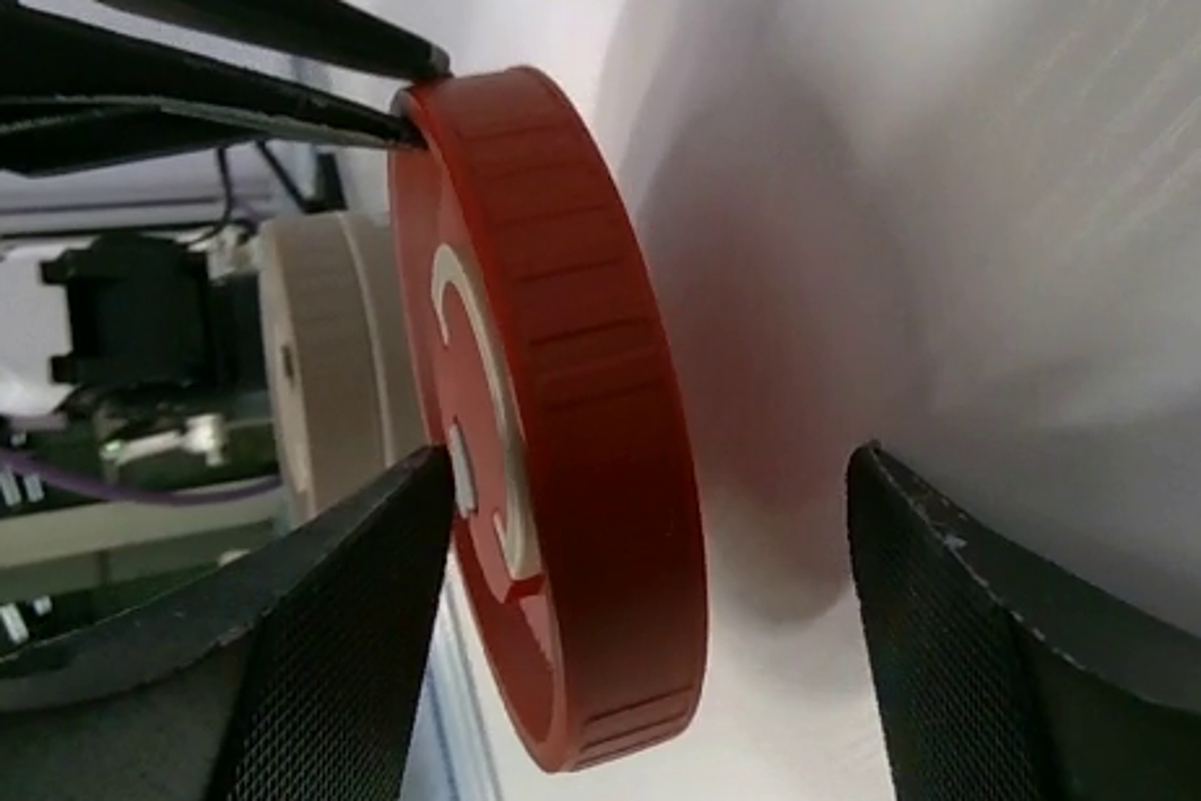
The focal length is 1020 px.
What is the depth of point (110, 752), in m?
0.057
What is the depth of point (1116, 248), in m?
0.103
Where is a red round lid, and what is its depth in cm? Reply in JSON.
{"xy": [542, 354], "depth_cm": 12.0}
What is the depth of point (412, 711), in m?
0.124
